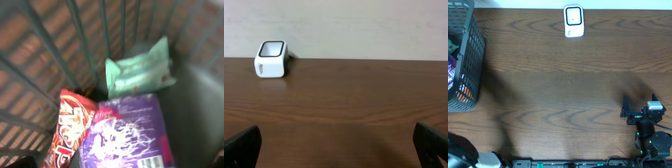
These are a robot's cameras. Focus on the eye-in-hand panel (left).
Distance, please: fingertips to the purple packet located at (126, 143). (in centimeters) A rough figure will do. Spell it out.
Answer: sixteen centimetres
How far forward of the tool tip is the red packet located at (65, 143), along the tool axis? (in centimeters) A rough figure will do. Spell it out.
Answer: thirteen centimetres
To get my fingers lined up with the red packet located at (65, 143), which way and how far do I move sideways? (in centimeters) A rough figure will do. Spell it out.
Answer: eight centimetres left
